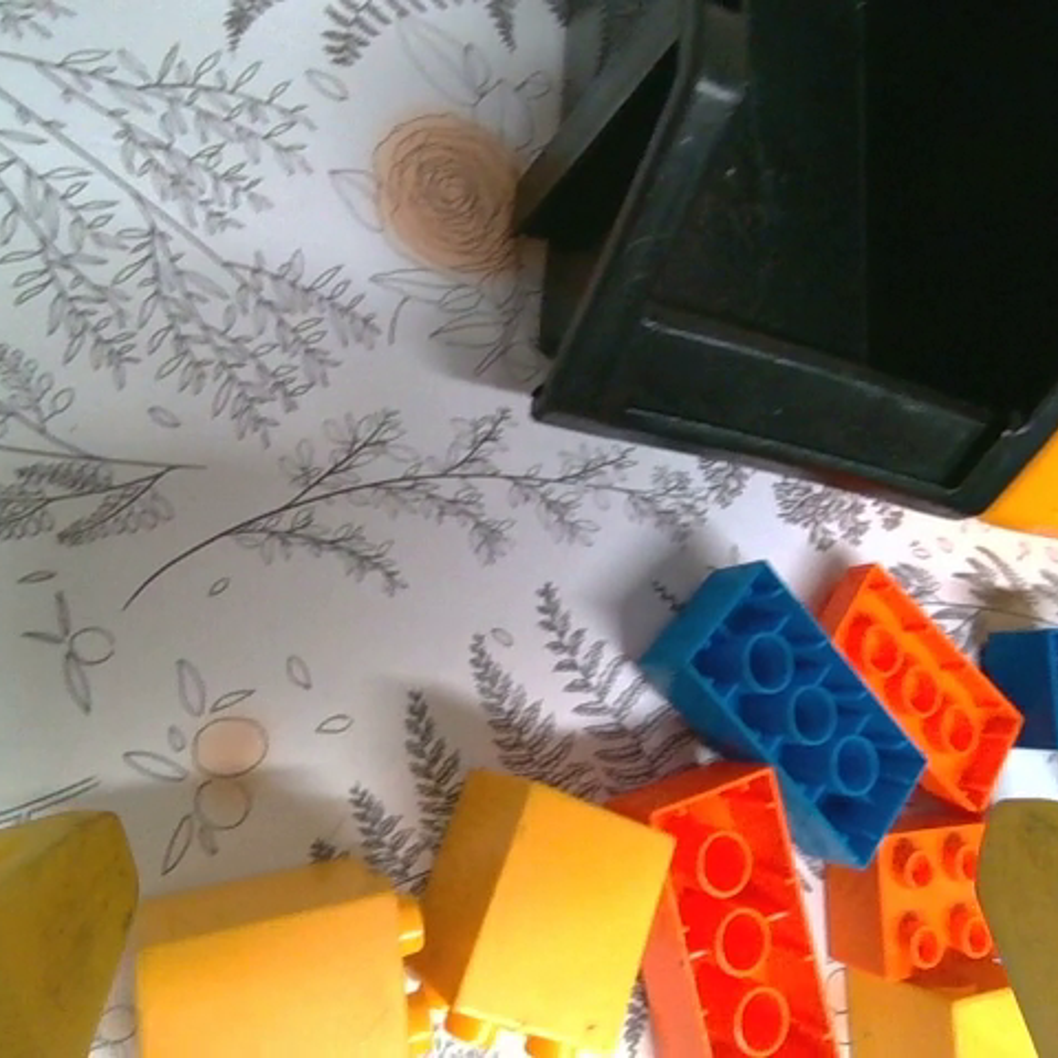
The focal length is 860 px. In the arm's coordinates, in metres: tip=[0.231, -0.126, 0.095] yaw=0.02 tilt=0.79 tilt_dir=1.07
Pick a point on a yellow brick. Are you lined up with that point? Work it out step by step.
Yellow brick: pixel (274, 964)
Where the gripper would land if it went straight down: (362, 791)
Offset right in the picture ≈ -0.020 m
Offset up in the picture ≈ -0.022 m
Picture right, in the arm's axes = (cos(yaw), sin(yaw)) = (cos(0.02), sin(0.02)) = (1.000, 0.020)
Picture up, in the arm's axes = (-sin(yaw), cos(yaw)) = (-0.020, 1.000)
Move = offset right × picture right + offset up × picture up = -0.020 × (1.000, 0.020) + (-0.022) × (-0.020, 1.000) = (-0.020, -0.022) m
New position = tip + move = (0.231, -0.126) + (-0.020, -0.022) = (0.211, -0.148) m
Distance to move = √((-0.020)² + (-0.022)²) = 0.030 m
Lined up (within 0.02 m)? 0.030 ≥ 0.02, so no
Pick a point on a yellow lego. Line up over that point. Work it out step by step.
Yellow lego: pixel (547, 882)
Where the gripper would land if it went straight down: (362, 791)
Offset right in the picture ≈ 0.025 m
Offset up in the picture ≈ -0.013 m
Picture right, in the arm's axes = (cos(yaw), sin(yaw)) = (cos(0.02), sin(0.02)) = (1.000, 0.020)
Picture up, in the arm's axes = (-sin(yaw), cos(yaw)) = (-0.020, 1.000)
Move = offset right × picture right + offset up × picture up = 0.025 × (1.000, 0.020) + (-0.013) × (-0.020, 1.000) = (0.025, -0.012) m
New position = tip + move = (0.231, -0.126) + (0.025, -0.012) = (0.256, -0.138) m
Distance to move = √(0.025² + (-0.012)²) = 0.028 m
Lined up already (within 0.02 m)? 0.028 ≥ 0.02, so no
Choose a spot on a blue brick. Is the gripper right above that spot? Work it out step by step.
Blue brick: pixel (743, 662)
Where the gripper would land if it went straight down: (362, 791)
Offset right in the picture ≈ 0.076 m
Offset up in the picture ≈ 0.024 m
Picture right, in the arm's axes = (cos(yaw), sin(yaw)) = (cos(0.02), sin(0.02)) = (1.000, 0.020)
Picture up, in the arm's axes = (-sin(yaw), cos(yaw)) = (-0.020, 1.000)
Move = offset right × picture right + offset up × picture up = 0.076 × (1.000, 0.020) + 0.024 × (-0.020, 1.000) = (0.076, 0.026) m
New position = tip + move = (0.231, -0.126) + (0.076, 0.026) = (0.307, -0.100) m
Distance to move = √(0.076² + 0.026²) = 0.080 m
Lined up (within 0.02 m)? 0.080 ≥ 0.02, so no
